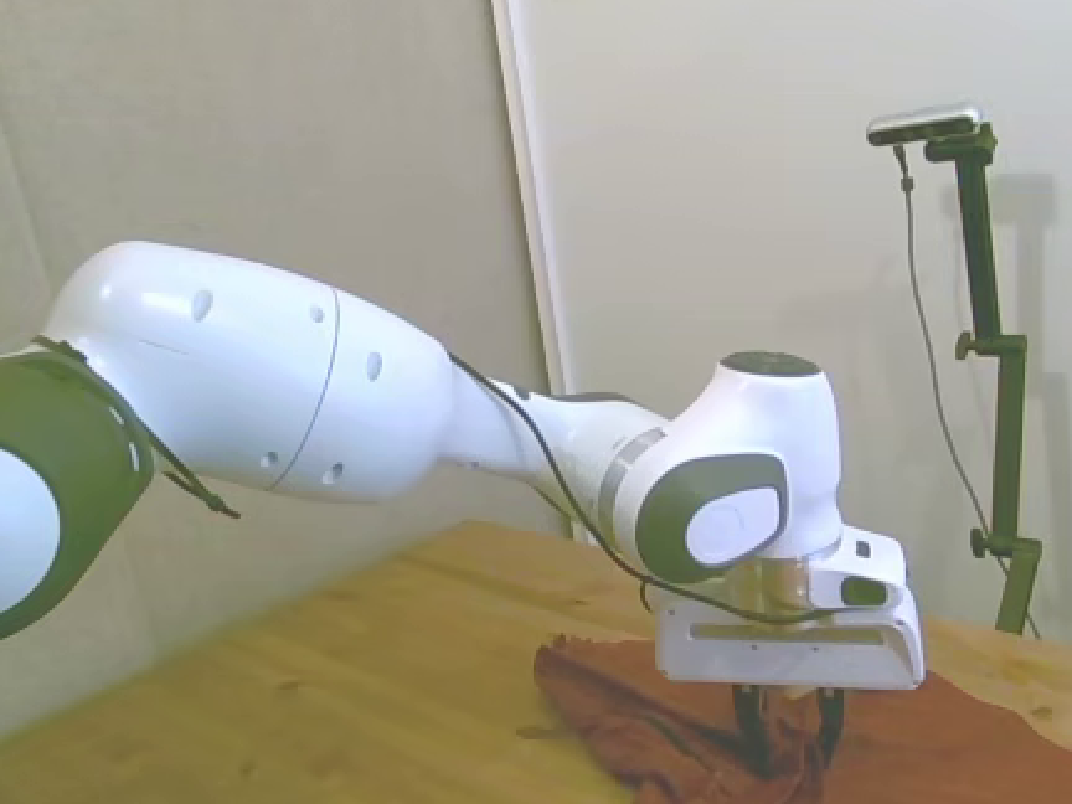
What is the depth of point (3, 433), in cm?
35.8
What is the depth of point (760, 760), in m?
0.775
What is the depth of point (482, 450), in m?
0.650
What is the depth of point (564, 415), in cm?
68.7
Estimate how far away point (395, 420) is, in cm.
48.7
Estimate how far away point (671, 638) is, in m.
0.744
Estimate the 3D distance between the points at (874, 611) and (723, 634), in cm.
11.4
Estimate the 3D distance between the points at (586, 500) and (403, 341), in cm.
20.6
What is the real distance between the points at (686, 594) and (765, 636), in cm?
6.5
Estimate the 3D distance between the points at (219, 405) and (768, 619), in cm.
41.4
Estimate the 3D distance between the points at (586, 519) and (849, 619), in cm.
19.7
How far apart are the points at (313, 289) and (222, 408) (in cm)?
7.6
